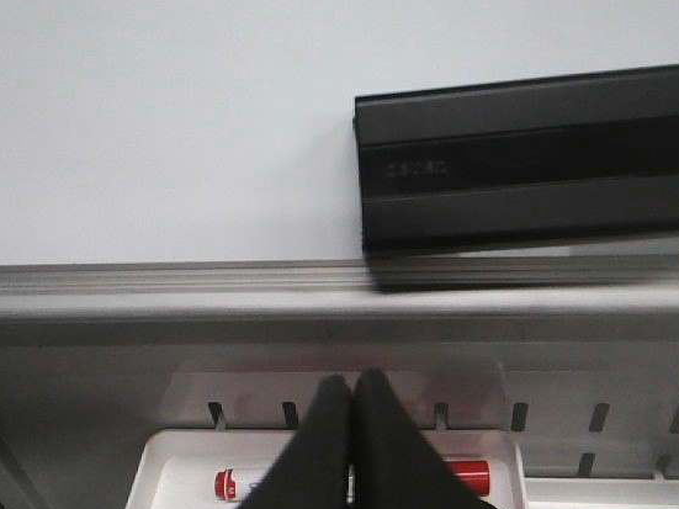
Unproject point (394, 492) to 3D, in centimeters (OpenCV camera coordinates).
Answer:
(0.7, 2.9, 7.4)

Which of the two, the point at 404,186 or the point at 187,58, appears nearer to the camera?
the point at 404,186

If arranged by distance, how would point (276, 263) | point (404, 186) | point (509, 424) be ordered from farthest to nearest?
point (509, 424), point (276, 263), point (404, 186)

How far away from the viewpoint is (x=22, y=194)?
0.719 feet

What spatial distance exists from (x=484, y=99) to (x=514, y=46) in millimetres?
29

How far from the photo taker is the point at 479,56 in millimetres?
198

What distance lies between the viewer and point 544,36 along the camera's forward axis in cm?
19.6

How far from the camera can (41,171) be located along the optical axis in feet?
0.72

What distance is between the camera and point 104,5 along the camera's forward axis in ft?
0.71

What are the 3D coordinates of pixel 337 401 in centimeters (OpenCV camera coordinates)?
(0.0, 2.4, 9.9)

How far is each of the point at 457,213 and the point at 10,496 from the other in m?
0.34

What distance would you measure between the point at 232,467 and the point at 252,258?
0.16 meters

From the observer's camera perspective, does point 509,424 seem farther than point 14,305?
Yes

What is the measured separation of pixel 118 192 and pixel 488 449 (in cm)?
21.5

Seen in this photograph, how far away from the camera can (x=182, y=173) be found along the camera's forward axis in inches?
8.32

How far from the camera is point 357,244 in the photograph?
202mm

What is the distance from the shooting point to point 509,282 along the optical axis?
0.19m

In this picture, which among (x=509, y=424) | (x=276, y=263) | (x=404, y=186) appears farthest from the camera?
(x=509, y=424)

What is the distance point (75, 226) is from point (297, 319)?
8.5cm

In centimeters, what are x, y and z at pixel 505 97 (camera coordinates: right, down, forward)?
(5.0, -4.7, 18.1)

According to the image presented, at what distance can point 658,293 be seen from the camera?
0.597ft

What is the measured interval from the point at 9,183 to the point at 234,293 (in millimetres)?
91
